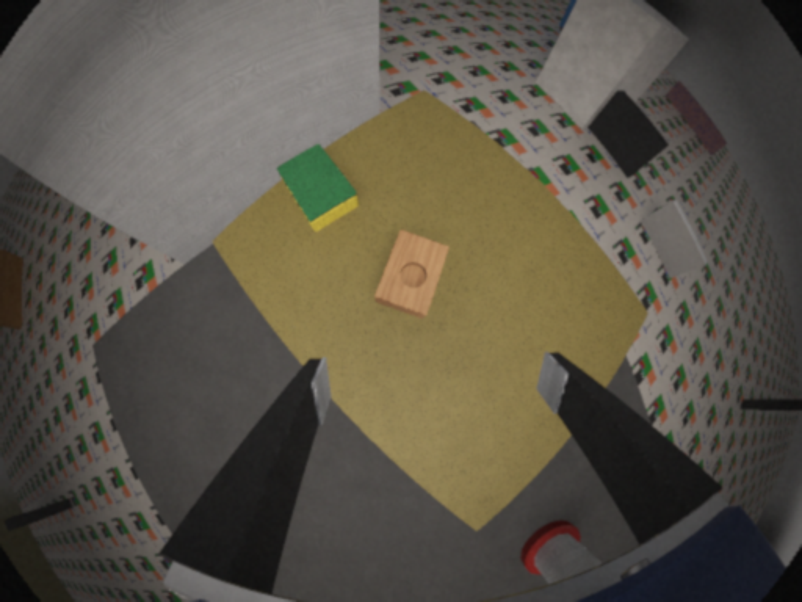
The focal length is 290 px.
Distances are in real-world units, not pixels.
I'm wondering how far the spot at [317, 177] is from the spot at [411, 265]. 0.15 metres
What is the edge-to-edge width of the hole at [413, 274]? 0.03 metres
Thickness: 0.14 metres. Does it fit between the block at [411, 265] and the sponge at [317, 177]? no
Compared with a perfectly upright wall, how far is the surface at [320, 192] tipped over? 90 deg
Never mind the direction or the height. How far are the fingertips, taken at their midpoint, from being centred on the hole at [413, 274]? 0.09 metres
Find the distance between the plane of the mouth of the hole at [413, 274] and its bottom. 0.01 metres
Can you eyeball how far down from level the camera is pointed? 79 deg
